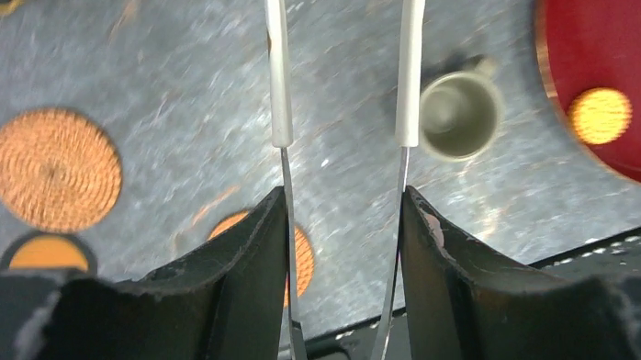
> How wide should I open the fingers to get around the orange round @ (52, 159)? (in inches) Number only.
4.2
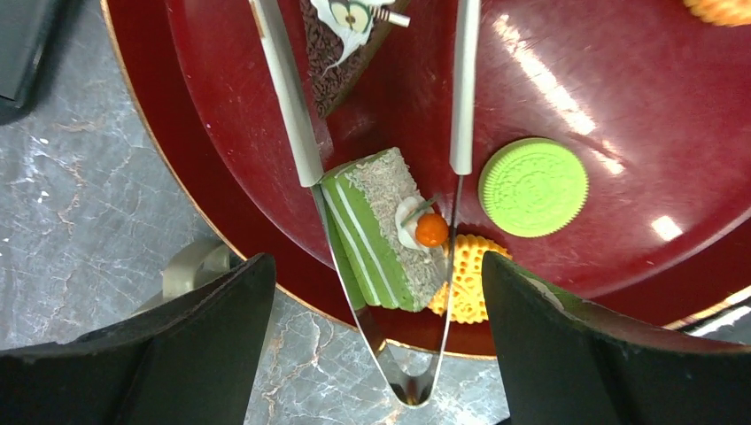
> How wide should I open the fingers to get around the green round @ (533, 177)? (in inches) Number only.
1.7
